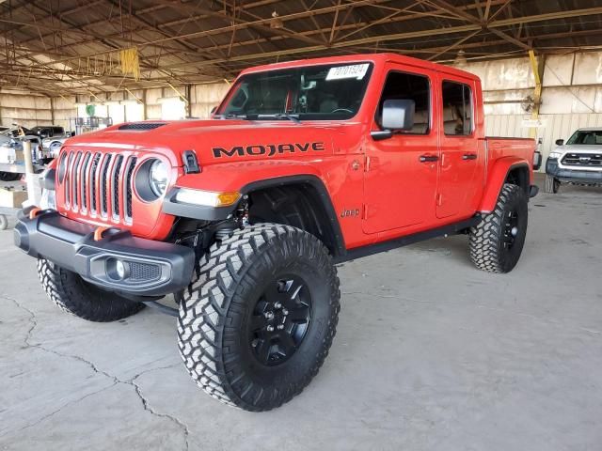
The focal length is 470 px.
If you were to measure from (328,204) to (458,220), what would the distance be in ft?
5.96

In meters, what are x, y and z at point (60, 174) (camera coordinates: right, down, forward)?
(-1.33, -0.28, 2.60)

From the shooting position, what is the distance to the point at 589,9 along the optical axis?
34.3ft

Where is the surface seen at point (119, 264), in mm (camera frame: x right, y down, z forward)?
(-751, 162, 1954)

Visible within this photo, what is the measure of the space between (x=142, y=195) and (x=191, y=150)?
301 millimetres

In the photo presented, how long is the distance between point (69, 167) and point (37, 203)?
1565 mm

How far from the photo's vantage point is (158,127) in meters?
2.39

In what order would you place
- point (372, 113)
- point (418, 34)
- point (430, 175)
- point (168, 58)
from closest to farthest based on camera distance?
point (372, 113) → point (430, 175) → point (418, 34) → point (168, 58)

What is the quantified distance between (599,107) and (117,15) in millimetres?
16818

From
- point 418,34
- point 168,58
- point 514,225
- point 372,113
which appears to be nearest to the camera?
point 372,113

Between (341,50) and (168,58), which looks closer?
(341,50)

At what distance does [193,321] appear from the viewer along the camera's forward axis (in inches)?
77.4

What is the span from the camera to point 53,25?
1794cm

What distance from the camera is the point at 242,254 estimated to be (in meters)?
2.00

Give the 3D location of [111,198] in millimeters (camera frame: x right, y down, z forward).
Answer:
(-880, -124, 2186)

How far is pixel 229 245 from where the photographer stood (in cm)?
204

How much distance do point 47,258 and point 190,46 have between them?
60.3 feet

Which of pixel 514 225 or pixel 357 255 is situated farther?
pixel 514 225

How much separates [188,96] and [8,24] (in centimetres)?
852

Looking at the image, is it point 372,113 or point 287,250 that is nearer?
point 287,250

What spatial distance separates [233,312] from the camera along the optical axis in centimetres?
195

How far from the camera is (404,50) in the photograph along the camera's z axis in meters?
16.4

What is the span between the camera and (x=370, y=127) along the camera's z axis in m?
2.76
